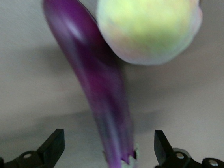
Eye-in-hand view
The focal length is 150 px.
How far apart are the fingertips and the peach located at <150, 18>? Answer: 12.4 cm
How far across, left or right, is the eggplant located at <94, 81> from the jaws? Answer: left 1.1 cm
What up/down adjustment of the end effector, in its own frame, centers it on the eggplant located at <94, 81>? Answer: up 5.9 cm
